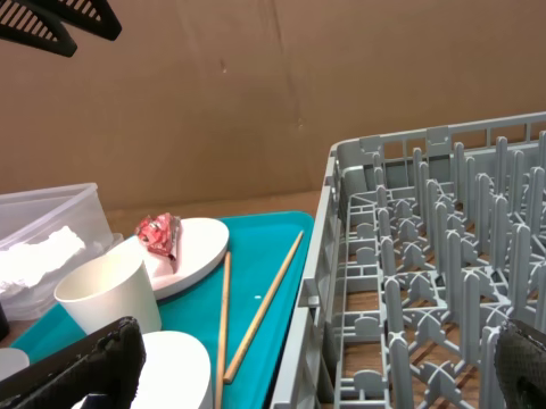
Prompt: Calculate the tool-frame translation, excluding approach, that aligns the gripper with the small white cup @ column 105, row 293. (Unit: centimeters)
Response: left 18.3 centimeters and down 13.0 centimeters

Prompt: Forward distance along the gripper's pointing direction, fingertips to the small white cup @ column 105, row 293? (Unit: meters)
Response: about 0.180 meters

